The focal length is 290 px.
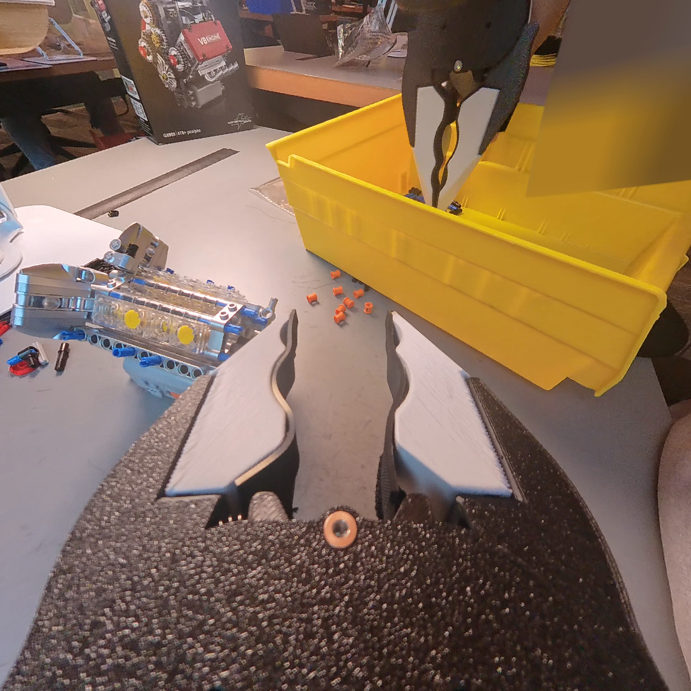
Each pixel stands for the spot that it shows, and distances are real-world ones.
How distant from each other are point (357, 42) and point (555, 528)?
76.1 cm

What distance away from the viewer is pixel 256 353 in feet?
0.338

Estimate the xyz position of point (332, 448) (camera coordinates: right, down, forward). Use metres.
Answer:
(-0.009, 0.065, 0.183)

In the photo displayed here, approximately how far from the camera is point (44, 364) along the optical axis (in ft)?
0.683

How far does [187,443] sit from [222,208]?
0.379 meters

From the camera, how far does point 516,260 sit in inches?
6.10

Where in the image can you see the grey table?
[209,209]

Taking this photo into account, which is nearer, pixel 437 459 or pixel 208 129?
pixel 437 459

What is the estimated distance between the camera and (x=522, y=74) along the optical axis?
7.88 inches

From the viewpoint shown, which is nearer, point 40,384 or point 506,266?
point 506,266

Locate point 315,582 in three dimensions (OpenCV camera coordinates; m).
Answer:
(-0.005, 0.037, 0.045)

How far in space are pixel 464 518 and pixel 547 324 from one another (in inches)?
5.99

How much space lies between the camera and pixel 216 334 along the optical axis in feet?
0.509

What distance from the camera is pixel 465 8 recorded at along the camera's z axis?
7.61 inches

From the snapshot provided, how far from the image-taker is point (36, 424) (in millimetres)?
181

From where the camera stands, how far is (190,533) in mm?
55

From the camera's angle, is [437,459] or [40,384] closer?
[437,459]

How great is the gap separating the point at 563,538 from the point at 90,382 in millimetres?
264
